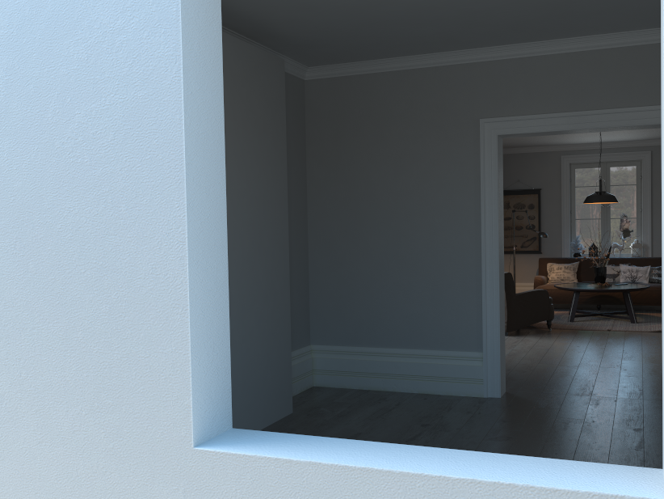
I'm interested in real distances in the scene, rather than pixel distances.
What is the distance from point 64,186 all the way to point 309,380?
4.31 m

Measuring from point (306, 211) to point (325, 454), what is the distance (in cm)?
447

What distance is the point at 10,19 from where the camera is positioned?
7.09 ft

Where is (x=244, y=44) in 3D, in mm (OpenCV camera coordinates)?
(-575, -1343, 4749)

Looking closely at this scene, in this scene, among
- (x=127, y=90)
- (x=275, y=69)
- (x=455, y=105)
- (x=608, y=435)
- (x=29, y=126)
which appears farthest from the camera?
(x=455, y=105)

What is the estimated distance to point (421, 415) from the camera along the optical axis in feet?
16.9

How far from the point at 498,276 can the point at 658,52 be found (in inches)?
79.0

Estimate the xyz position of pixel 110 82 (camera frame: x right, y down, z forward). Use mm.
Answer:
(-616, -463, 2022)

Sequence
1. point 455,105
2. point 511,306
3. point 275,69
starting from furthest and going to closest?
1. point 511,306
2. point 455,105
3. point 275,69

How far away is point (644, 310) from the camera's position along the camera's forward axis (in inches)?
429

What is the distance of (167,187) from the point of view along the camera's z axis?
1957 millimetres

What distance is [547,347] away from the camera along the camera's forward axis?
7.90 m

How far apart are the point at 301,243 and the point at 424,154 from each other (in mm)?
1288

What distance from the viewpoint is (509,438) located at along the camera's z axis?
4519mm

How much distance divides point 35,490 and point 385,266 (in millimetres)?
4065

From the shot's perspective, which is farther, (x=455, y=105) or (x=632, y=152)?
(x=632, y=152)

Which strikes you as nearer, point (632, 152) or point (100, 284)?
point (100, 284)

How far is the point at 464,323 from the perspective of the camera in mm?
5726

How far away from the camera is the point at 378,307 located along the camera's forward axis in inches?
237

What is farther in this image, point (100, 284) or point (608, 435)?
point (608, 435)

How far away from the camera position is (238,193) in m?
4.67

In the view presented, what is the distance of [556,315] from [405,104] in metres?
5.72

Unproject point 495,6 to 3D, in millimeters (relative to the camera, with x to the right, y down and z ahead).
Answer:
(1034, -1530, 4503)
